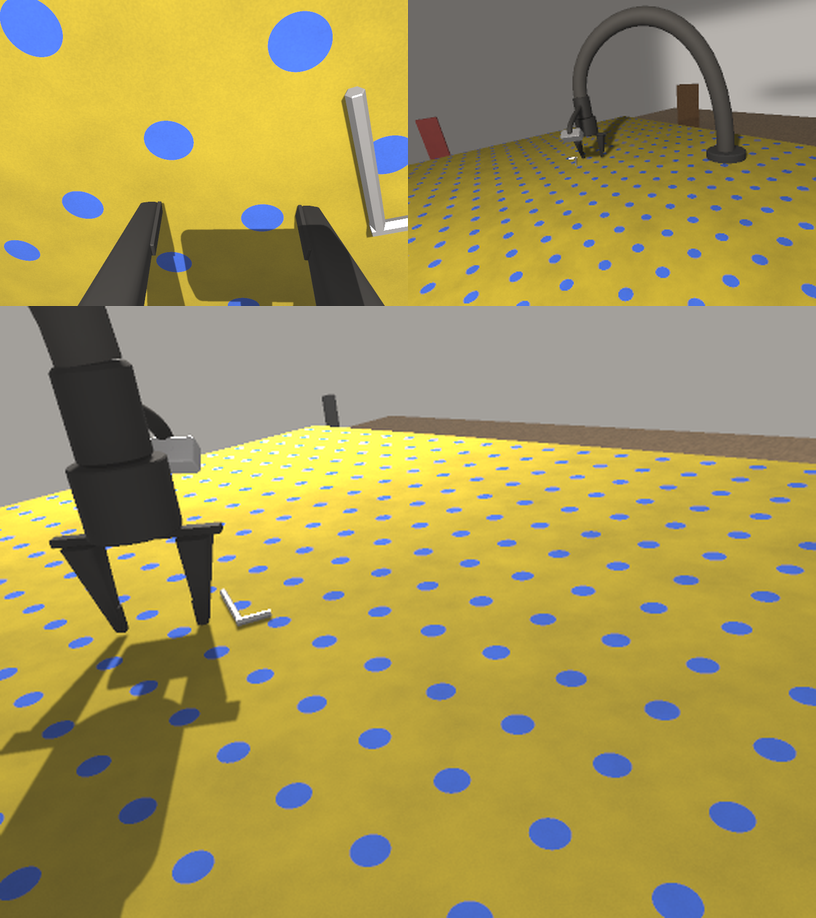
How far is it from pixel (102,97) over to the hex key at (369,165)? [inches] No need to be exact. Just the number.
4
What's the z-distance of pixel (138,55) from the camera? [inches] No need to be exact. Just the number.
4
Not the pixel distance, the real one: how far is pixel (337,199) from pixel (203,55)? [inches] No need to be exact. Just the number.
3
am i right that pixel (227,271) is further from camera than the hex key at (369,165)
yes
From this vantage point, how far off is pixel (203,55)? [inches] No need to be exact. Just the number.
4
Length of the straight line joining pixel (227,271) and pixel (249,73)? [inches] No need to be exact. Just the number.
4
